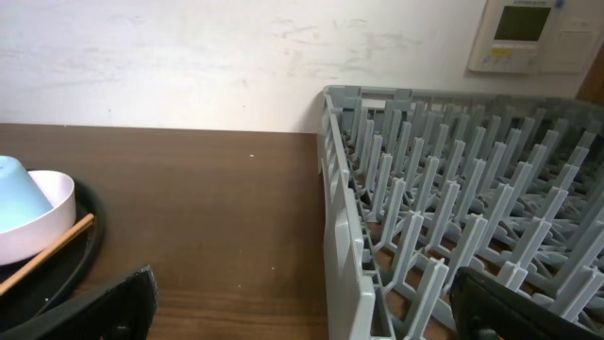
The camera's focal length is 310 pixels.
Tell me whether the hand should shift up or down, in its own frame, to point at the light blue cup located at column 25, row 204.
Down
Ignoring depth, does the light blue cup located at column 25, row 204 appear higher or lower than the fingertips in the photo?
Higher
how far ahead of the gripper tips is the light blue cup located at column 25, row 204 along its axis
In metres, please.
0.189 m
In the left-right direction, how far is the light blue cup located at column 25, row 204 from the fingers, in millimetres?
Left 277 mm
